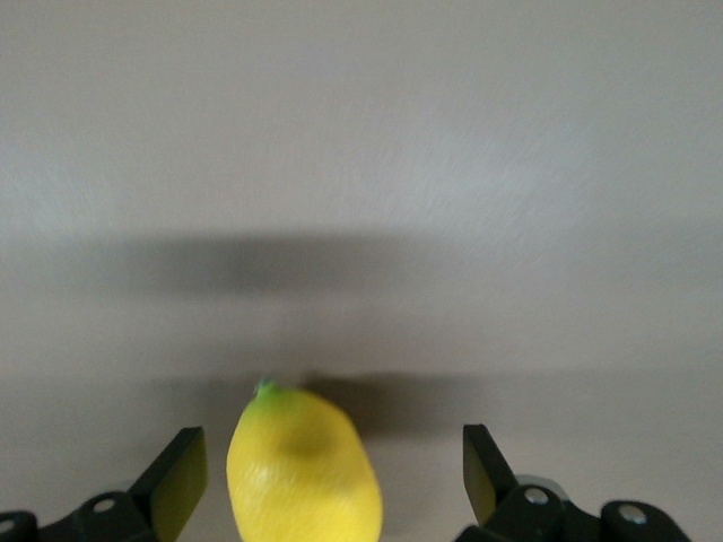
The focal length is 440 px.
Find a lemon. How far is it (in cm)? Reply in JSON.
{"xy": [302, 480], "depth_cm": 15.8}
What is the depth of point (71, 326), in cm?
21.2
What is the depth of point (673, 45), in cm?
19.0
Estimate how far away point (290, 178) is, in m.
0.201
